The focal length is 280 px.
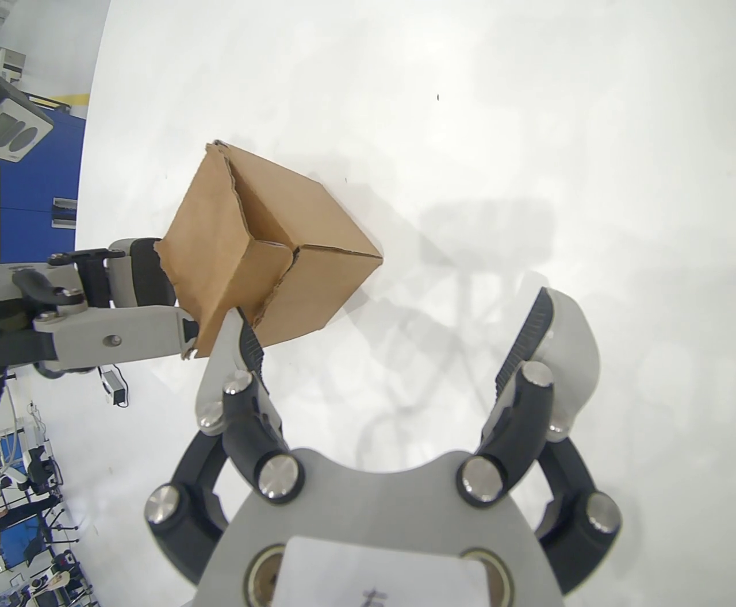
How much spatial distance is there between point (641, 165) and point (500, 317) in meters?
0.098

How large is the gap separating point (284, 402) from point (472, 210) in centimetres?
21.0

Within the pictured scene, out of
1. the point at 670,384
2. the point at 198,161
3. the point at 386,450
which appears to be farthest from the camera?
the point at 198,161

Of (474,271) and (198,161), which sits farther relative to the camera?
(198,161)

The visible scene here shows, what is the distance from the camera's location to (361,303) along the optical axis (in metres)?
0.196

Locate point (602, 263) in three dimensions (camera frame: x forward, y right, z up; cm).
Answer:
(13.5, 11.2, 1.5)

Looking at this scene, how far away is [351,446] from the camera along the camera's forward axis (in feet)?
0.686

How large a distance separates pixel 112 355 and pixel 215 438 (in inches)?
2.58

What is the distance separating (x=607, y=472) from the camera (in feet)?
0.455

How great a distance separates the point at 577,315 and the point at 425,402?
121 millimetres

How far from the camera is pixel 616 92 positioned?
0.127m

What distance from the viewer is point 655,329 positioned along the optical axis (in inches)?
5.01

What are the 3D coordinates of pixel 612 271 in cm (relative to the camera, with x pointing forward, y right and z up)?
(13.4, 11.5, 1.1)

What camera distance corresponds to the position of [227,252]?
0.369ft

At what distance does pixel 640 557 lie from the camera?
0.132 m

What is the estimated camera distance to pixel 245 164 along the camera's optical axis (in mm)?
132

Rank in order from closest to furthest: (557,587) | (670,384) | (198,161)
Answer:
(557,587)
(670,384)
(198,161)

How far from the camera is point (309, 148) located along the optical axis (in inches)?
8.20

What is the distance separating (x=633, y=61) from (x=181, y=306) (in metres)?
0.251

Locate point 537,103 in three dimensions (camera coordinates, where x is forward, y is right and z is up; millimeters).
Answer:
(143, 85, 100)

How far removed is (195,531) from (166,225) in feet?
1.109

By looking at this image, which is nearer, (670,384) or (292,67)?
(670,384)

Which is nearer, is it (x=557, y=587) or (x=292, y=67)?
(x=557, y=587)
